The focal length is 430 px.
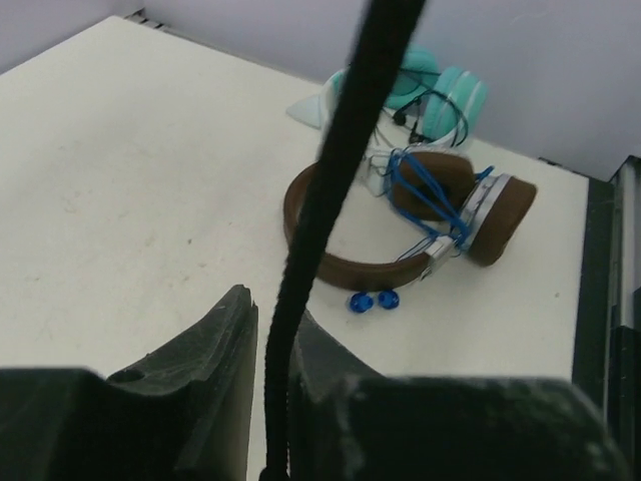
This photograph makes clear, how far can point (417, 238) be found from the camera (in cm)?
43.5

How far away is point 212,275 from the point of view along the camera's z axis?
37.3 cm

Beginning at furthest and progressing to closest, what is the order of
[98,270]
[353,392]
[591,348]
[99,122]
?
[99,122] → [591,348] → [98,270] → [353,392]

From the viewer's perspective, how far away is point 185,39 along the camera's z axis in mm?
673

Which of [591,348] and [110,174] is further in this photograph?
[110,174]

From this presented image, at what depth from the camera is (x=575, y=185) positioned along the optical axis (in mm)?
523

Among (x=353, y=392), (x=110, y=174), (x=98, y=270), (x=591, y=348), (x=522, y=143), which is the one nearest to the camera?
(x=353, y=392)

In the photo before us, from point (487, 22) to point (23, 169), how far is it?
1.766ft

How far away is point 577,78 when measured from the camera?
0.523 m

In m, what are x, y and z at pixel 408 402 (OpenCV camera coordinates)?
(0.006, 0.012, 0.033)

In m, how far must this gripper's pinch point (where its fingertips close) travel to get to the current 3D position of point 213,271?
0.240

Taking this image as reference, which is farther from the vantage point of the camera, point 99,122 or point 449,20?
point 449,20

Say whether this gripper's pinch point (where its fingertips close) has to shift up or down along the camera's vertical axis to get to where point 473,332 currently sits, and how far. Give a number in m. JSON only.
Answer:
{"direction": "down", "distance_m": 0.058}

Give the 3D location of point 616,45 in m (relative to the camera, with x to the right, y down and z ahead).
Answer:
(0.312, -0.206, 0.488)

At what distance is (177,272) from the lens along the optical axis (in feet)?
1.214

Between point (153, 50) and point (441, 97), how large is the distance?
0.399 m

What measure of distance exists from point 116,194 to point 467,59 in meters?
0.445

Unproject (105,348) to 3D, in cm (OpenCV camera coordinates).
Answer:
(-16.5, 8.3, 31.7)

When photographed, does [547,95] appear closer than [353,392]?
No

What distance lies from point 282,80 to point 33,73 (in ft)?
1.060

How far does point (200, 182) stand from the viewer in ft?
1.450

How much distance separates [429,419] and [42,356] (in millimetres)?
356

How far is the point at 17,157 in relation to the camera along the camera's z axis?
1.404 feet

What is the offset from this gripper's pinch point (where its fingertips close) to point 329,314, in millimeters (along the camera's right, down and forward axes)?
(26, 43, 218)

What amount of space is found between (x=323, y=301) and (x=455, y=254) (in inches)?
5.49

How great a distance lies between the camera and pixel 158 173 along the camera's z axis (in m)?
0.442

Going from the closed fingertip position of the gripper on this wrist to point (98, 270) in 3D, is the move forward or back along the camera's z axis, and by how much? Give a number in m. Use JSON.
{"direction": "forward", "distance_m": 0.211}
